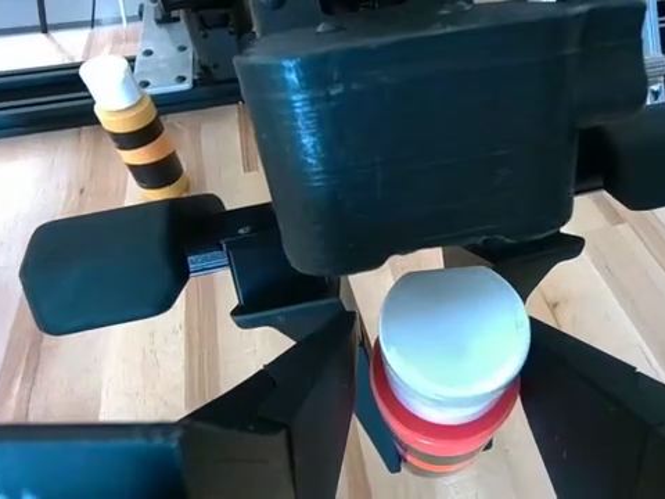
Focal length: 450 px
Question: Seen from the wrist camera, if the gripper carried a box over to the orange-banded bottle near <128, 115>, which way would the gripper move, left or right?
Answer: left

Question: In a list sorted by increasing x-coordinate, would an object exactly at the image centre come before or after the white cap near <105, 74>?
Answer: after

